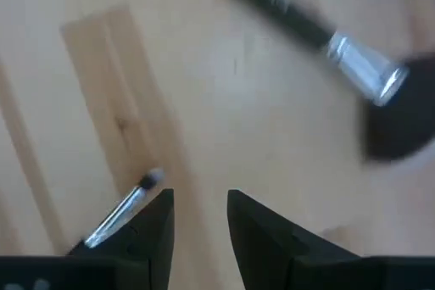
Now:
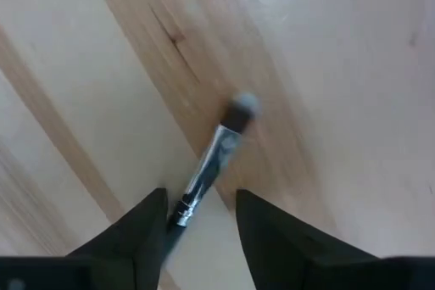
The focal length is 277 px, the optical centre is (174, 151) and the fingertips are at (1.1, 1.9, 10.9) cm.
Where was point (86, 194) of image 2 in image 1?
[39, 219]
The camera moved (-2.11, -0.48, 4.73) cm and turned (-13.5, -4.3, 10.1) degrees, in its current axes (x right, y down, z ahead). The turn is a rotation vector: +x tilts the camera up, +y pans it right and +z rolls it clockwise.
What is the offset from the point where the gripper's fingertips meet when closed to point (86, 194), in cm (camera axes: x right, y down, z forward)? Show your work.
Same point in image 1: (39, 219)
Lens distortion: small
Corrected for the turn = (39, 219) rotated by (13.5, 4.3, -10.1) degrees = (76, 171)
Shift in y = 171 − 194 = -23 px
Pixels from centre = 171 − 151 = 20 px
Depth = (focal length × move down − pixels from centre × move ahead) ÷ shift = (277 × (-0.48) − 20 × 4.73) ÷ (-23) = (-132.96 − 94.6) ÷ (-23) = -227.56 ÷ (-23) = 9.9 cm
Right of the camera = (x − centre x) × depth ÷ focal length = (86 − 174) × 9.9 ÷ 277 = -3.1 cm
Down from the camera = (y − centre y) × depth ÷ focal length = (194 − 151) × 9.9 ÷ 277 = 1.5 cm
Offset = (right, down, depth) − fingertips = (-3.1, 1.5, 9.9) − (1.1, 1.9, 10.9) = (-4.2, -0.4, -1.0) cm
If I closed now, would that point be between the fingertips? maybe
